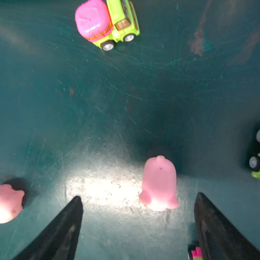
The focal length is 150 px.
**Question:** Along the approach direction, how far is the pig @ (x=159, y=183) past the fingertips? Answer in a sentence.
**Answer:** To be level with the pig @ (x=159, y=183), the gripper must still advance 2.3 centimetres.

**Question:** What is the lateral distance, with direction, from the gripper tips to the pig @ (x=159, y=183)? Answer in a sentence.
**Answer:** The lateral offset of the pig @ (x=159, y=183) from the gripper fingertips is 2.2 centimetres to the right.

